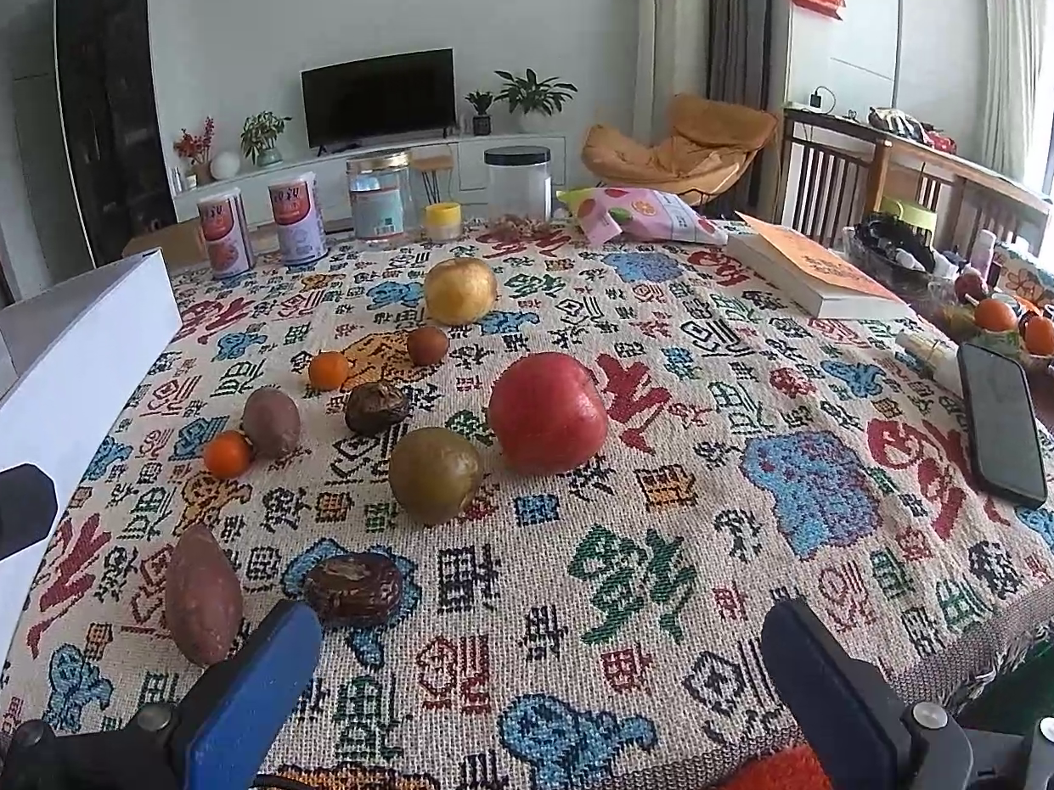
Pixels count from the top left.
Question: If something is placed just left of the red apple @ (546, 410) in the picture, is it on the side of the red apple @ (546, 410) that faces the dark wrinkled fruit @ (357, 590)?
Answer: yes

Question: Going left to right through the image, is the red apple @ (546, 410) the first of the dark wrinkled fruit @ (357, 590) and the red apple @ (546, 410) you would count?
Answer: no

